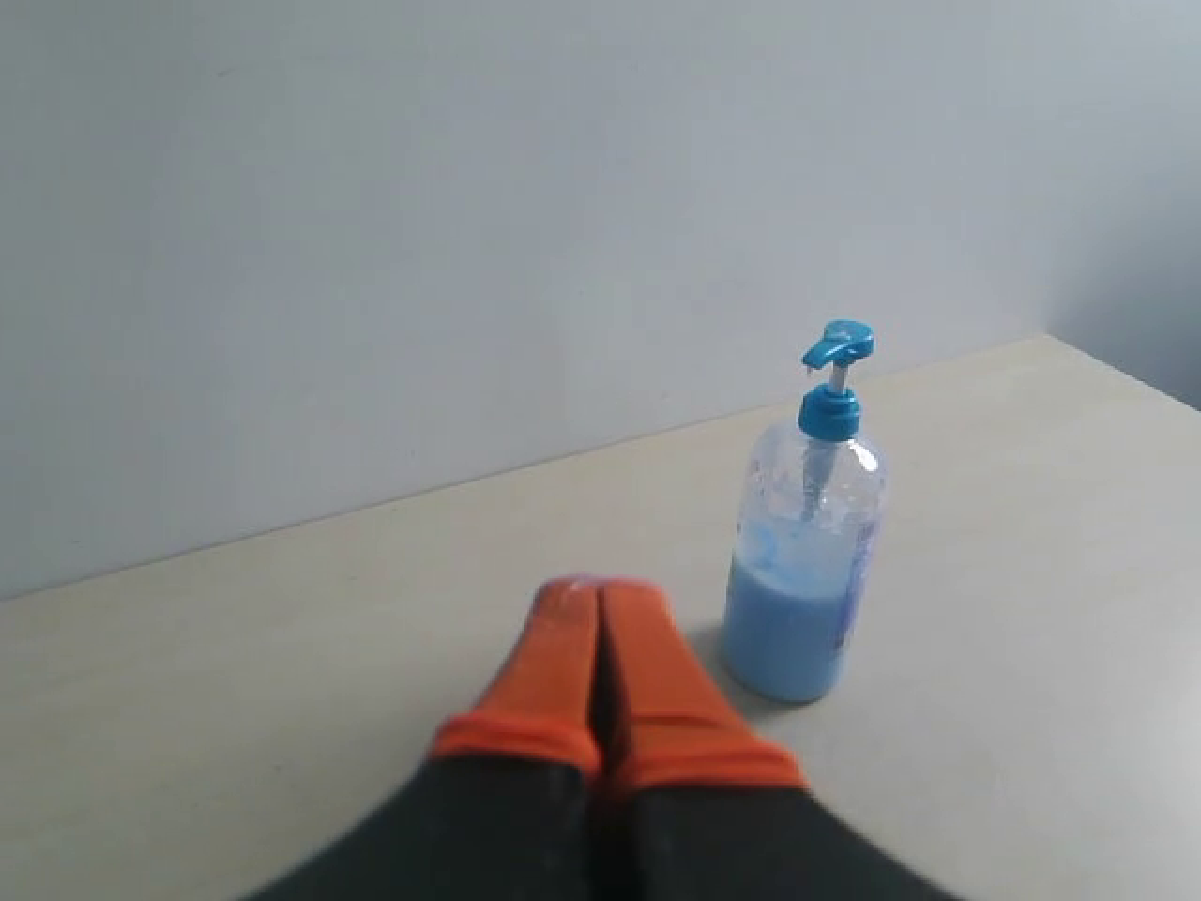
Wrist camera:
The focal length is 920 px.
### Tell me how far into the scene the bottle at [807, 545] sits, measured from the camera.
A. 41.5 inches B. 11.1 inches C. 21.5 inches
C

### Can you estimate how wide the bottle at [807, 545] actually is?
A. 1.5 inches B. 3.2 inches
B

